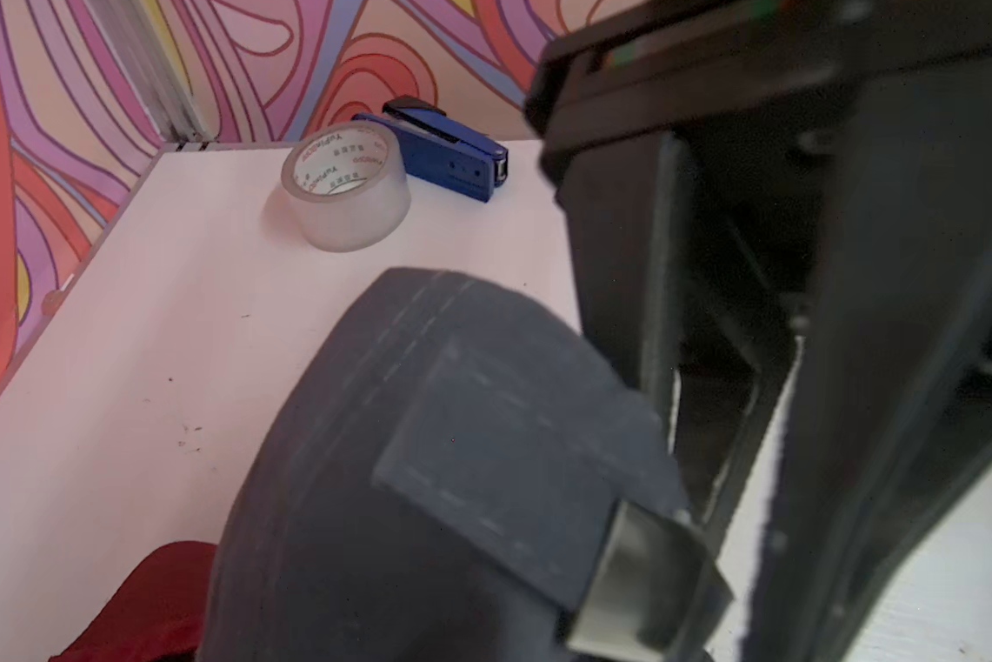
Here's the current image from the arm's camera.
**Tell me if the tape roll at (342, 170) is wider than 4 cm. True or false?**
True.

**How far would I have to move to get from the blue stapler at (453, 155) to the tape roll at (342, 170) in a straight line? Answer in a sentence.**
From the blue stapler at (453, 155) to the tape roll at (342, 170) it is 9.3 cm.

